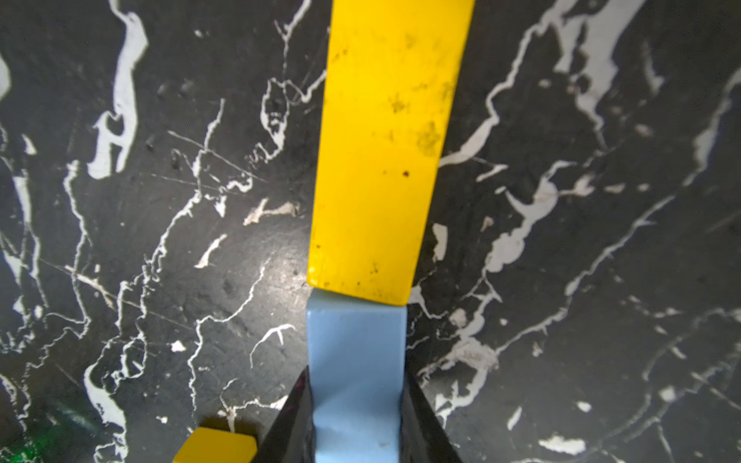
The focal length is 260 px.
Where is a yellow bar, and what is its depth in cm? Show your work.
Location: (397, 140)
Edge pixels: (321, 128), (440, 154)
Span in pixels = √((440 - 321)² + (154 - 128)²) = 122 px
Actual span ≈ 2.8 cm
Distance from the camera = focal length · actual span / span in pixels = 260 · 2.8 / 122 = 6.0 cm
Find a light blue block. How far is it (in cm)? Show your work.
Location: (356, 330)
Edge pixels: (309, 375), (403, 375)
Span in pixels = 403 - 309 = 94 px
Actual span ≈ 2.7 cm
Distance from the camera = focal length · actual span / span in pixels = 260 · 2.7 / 94 = 7.5 cm
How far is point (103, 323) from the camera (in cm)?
10.3
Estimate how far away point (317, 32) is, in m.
0.067
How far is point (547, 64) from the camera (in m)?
0.062
